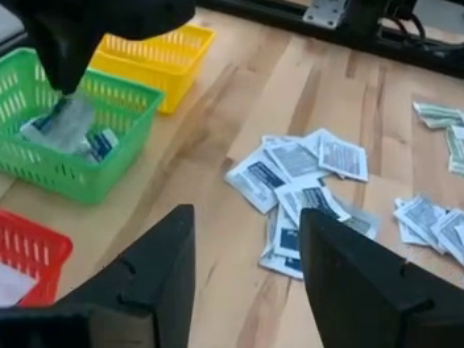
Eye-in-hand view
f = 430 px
[INFO] the green basket at pixel column 5, row 94 along-axis offset from the gripper tips: 284 mm.
[INFO] the green basket at pixel column 5, row 94 lateral displacement from the jaws: Left 200 mm.
